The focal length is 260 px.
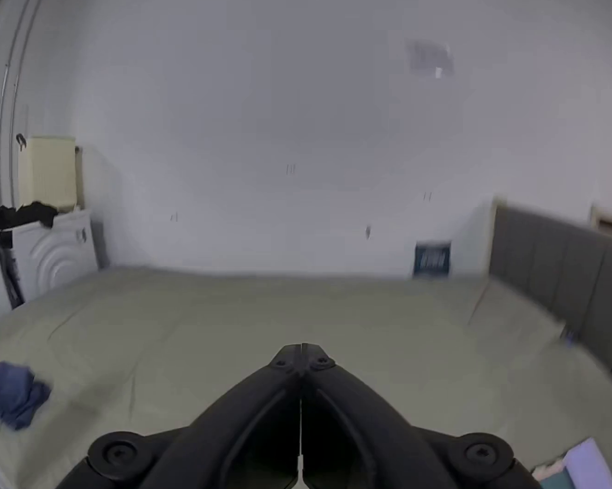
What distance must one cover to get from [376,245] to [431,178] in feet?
1.295

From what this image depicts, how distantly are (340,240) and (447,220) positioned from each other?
0.506 m

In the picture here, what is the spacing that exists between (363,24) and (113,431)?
1618mm

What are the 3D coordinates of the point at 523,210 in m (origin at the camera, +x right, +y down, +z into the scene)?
(0.803, -0.117, 0.747)

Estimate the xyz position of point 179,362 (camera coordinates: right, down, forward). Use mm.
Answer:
(-307, 290, 550)

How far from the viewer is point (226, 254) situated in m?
1.263

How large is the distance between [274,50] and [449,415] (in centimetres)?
143.8

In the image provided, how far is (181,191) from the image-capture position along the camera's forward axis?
4.030ft

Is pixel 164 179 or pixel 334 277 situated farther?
pixel 164 179

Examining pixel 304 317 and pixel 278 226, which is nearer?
pixel 304 317

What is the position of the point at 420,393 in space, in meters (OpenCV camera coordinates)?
(0.230, 0.300, 0.439)

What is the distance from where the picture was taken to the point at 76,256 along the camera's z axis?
111.4 cm

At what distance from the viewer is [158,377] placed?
48.8 cm

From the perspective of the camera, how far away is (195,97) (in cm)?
110.2

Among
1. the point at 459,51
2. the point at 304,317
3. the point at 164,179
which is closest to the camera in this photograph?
the point at 304,317

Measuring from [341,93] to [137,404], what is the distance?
1.271 metres

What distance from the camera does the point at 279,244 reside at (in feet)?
3.982

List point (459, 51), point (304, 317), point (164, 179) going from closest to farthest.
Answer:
point (304, 317)
point (459, 51)
point (164, 179)

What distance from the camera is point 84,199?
1.347m

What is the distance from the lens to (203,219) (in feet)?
4.078

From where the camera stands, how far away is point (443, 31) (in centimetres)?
85.4

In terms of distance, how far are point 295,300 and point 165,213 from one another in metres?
0.882

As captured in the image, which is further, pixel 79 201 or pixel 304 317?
pixel 79 201
